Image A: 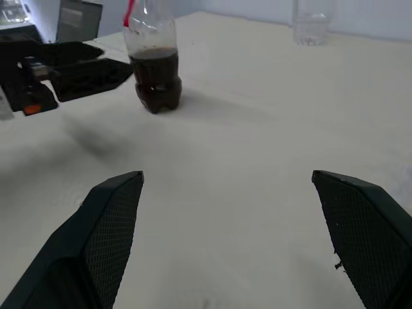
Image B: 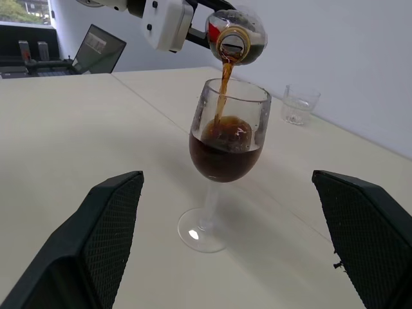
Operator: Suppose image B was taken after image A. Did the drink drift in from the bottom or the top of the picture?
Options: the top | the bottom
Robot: the top
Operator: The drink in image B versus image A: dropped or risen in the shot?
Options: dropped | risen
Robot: dropped
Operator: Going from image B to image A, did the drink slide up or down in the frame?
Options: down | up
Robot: up
